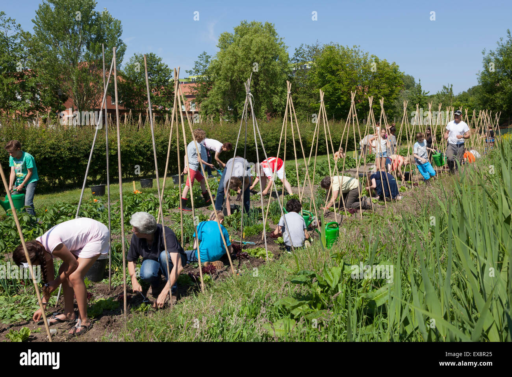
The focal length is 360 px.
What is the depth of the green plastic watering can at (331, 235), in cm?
436.7
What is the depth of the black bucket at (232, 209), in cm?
653.9
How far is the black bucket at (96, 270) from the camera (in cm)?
372.3
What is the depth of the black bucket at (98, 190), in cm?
813.3
